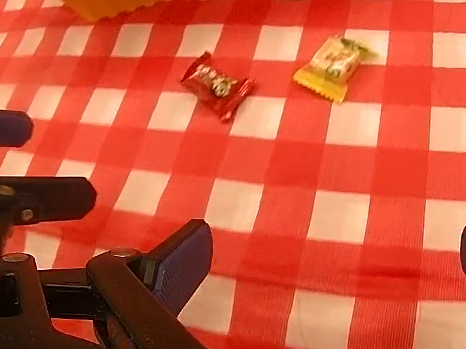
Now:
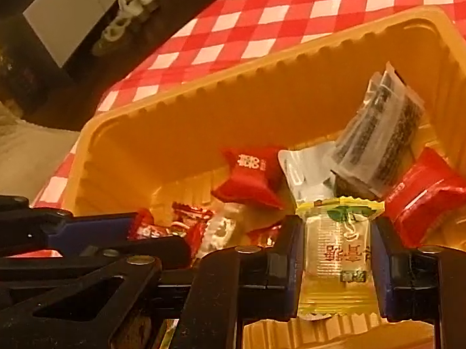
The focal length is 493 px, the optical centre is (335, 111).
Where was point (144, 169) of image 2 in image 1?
out of view
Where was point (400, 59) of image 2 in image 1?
out of view
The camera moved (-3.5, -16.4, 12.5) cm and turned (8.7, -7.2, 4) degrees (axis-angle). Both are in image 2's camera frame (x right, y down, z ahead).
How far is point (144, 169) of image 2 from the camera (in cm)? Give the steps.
Same point in image 1: out of view, so can't triangulate
Estimated depth ≈ 35.4 cm
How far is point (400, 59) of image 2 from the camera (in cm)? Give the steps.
Same point in image 1: out of view, so can't triangulate
Estimated depth ≈ 33.3 cm
